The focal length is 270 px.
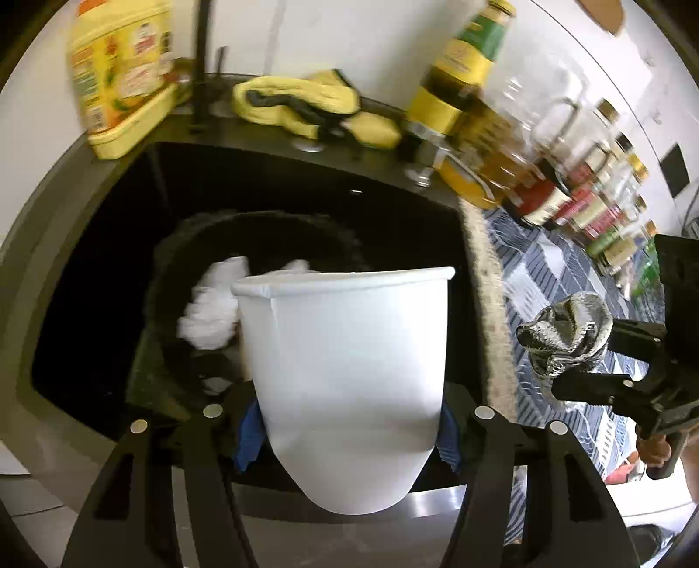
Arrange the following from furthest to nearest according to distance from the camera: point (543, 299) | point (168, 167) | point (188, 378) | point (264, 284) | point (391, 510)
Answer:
point (543, 299) > point (168, 167) > point (188, 378) > point (391, 510) > point (264, 284)

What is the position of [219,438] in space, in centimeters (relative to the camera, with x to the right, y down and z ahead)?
(-3.8, 4.3, 6.4)

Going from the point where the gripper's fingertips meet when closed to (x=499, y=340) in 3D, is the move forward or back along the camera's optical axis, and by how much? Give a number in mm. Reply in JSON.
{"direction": "forward", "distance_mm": 103}

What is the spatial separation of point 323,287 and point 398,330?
22 millimetres

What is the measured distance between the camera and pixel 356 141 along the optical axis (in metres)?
0.285

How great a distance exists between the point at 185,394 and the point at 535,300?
1.276 ft

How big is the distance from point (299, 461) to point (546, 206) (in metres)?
0.424

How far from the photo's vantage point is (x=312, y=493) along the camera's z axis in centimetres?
8.0

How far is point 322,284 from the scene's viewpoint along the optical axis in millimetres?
64

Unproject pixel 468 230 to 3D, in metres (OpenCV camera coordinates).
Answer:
(0.138, -0.072, 0.292)

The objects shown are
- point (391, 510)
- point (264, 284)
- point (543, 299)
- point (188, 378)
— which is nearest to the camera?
point (264, 284)

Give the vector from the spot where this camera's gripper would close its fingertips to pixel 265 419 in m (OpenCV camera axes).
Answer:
(-0.028, 0.007, -0.052)

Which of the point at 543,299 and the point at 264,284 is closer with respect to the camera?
the point at 264,284

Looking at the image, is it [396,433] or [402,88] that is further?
[402,88]

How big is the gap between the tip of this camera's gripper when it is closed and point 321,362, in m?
0.064

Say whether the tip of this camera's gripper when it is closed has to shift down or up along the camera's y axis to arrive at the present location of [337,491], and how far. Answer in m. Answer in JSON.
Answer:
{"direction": "down", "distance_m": 0.038}

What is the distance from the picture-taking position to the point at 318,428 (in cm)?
7.4

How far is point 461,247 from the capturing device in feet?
0.940

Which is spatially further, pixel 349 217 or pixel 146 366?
pixel 349 217

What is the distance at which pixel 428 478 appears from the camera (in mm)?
168

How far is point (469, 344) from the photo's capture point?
0.234 m

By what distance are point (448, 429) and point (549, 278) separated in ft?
1.196

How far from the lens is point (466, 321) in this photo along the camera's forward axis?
247mm

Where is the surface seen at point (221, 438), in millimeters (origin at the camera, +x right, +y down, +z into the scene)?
(-38, 43, 64)

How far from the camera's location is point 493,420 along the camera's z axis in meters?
0.068

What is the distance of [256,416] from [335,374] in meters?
0.034

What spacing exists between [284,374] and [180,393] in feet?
0.559
